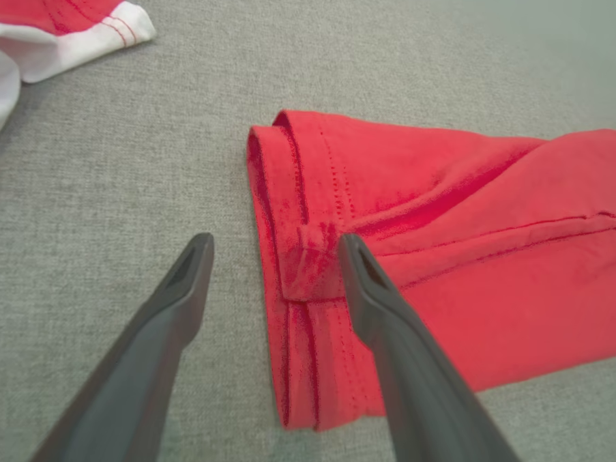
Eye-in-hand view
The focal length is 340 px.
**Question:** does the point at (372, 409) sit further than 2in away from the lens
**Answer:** yep

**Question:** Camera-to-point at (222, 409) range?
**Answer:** around 4.2in

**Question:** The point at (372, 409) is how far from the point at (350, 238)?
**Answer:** around 2.5in

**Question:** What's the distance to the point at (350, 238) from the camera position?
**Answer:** around 4.1in

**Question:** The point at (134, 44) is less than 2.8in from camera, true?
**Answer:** nope

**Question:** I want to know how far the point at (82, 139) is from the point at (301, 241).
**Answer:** around 3.7in

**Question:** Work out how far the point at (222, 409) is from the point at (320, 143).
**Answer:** around 4.1in

